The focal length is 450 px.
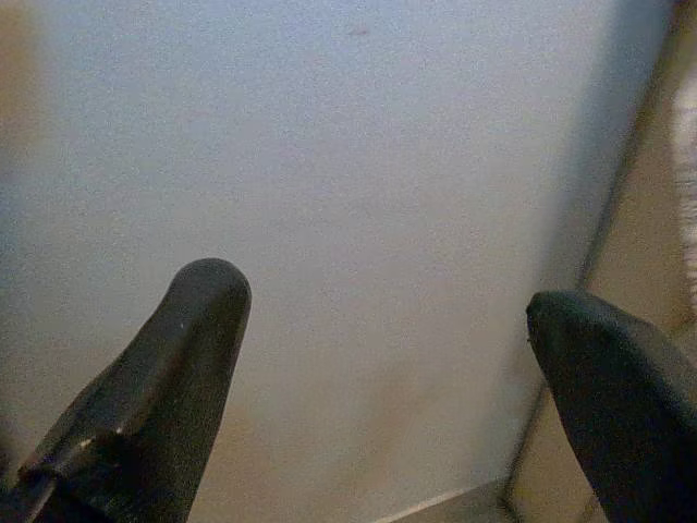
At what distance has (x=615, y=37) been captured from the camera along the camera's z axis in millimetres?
468

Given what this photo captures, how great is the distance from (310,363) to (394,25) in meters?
0.360

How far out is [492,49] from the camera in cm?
41.9

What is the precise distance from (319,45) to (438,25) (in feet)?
0.366

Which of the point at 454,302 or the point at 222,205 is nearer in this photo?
the point at 222,205

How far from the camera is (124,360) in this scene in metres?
0.066

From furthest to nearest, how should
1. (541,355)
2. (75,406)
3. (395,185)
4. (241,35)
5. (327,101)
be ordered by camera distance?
(395,185), (327,101), (241,35), (541,355), (75,406)

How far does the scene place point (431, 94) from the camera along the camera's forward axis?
0.417 metres

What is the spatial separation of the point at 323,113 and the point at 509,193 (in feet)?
0.823

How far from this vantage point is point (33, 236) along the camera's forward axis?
13.19 inches

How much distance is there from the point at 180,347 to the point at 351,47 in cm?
35.5

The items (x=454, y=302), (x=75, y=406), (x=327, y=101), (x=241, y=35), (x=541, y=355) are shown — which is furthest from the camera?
(x=454, y=302)

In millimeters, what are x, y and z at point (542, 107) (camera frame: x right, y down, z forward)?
(205, -165, 476)

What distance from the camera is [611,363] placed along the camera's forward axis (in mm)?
74

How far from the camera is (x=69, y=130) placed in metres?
0.311

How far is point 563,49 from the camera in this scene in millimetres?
451

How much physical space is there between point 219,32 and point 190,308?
1.009 ft

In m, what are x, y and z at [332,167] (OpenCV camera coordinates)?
(-0.018, -0.086, 0.412)

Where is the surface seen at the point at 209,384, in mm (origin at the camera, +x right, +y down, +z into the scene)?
(-25, 22, 78)

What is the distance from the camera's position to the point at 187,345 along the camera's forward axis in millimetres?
70

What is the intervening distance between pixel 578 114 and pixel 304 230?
0.340 meters

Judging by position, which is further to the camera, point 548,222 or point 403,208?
point 548,222

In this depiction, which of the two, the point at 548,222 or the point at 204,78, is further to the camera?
the point at 548,222
